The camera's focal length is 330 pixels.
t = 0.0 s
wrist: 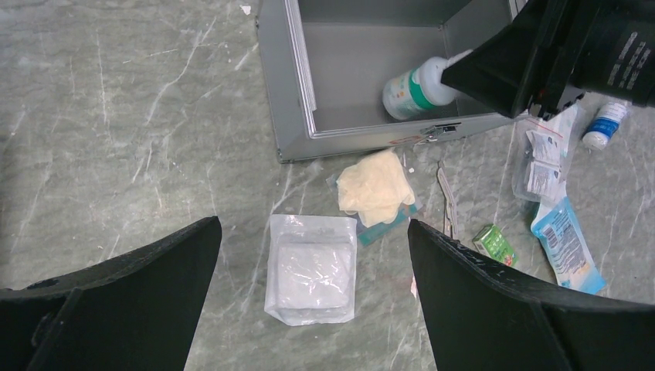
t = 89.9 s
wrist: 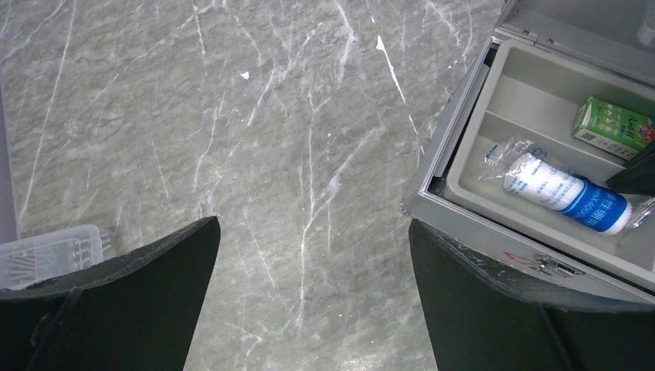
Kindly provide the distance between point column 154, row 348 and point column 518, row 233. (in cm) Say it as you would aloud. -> Twenty-six centimetres
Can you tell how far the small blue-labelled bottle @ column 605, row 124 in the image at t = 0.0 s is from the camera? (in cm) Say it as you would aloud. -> Forty-nine centimetres
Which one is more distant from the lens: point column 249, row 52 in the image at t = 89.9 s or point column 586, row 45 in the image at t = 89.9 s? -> Point column 249, row 52 in the image at t = 89.9 s
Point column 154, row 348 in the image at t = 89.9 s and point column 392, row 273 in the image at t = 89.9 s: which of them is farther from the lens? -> Point column 392, row 273 in the image at t = 89.9 s
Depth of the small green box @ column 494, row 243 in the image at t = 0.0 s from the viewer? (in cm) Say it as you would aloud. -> Forty-one centimetres
